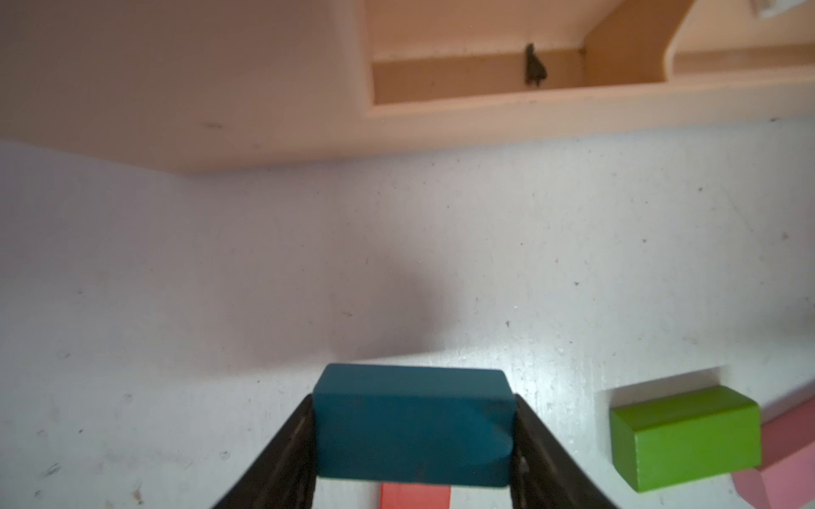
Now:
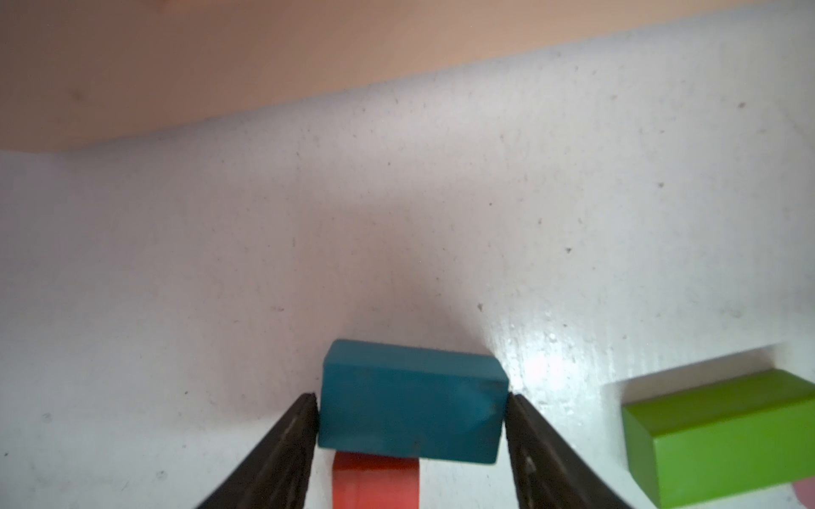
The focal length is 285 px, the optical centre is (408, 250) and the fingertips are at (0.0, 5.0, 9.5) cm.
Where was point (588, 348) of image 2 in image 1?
[587, 362]
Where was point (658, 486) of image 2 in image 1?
[636, 472]
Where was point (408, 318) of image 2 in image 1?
[451, 329]
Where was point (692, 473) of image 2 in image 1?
[662, 462]
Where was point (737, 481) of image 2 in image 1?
[693, 469]
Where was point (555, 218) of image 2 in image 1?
[568, 259]
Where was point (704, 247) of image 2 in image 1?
[673, 289]
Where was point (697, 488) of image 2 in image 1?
[664, 475]
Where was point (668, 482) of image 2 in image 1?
[644, 469]
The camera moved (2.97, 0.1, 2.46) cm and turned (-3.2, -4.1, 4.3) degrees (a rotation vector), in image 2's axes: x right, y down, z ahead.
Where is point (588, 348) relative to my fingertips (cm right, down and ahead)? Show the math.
In image 1: (587, 362)
Lens distortion: small
With the camera's turn undone = (587, 362) rotated by (3.2, 4.1, -4.3) degrees = (621, 334)
Parallax in x = 621 - 588 = 33 px
Pixels from centre = 621 - 408 = 213 px
Depth = (focal length * move right - pixels from centre * move ahead) / parallax = (285 * 2.97 - 213 * 2.46) / 33 = (846.45 - 523.98) / 33 = 322.47 / 33 = 9.8 cm
Right of the camera: about 6.2 cm
Down from the camera: about 3.2 cm
Offset = (right, down, depth) - fingertips = (6.2, 3.2, 9.8) - (0.0, 5.0, 9.5) = (6.2, -1.8, 0.3) cm
Is that point where the fingertips would close? no
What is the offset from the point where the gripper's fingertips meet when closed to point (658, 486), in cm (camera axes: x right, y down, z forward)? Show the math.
In image 1: (636, 472)
Lens distortion: small
With the camera's turn undone = (636, 472) rotated by (3.2, 4.1, -4.3) degrees = (677, 442)
Parallax in y = 442 - 486 = -44 px
Pixels from centre = 442 - 250 = 192 px
Depth = (focal length * move down - pixels from centre * move ahead) / parallax = (285 * 0.1 - 192 * 2.46) / (-44) = (28.5 - 472.32) / (-44) = -443.82 / (-44) = 10.1 cm
Right of the camera: about 8.9 cm
Down from the camera: about 7.9 cm
Offset = (right, down, depth) - fingertips = (8.9, 7.9, 10.1) - (0.0, 5.0, 9.5) = (8.9, 2.9, 0.6) cm
Is that point where the fingertips would close? no
